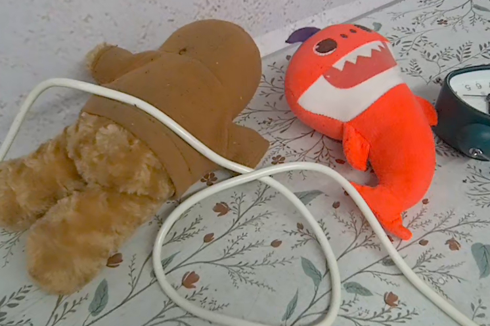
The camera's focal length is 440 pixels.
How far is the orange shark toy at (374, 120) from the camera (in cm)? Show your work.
True size ≈ 18.0 cm
Edges: (309, 37), (427, 189)
Apparent size = √((427 - 309)² + (189 - 37)²) = 192 px
Depth = focal length · true size / apparent size = 440 · 18.0 / 192 = 41.2 cm
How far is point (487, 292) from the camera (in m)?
0.347
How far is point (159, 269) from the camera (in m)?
0.376
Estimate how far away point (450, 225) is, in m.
0.391
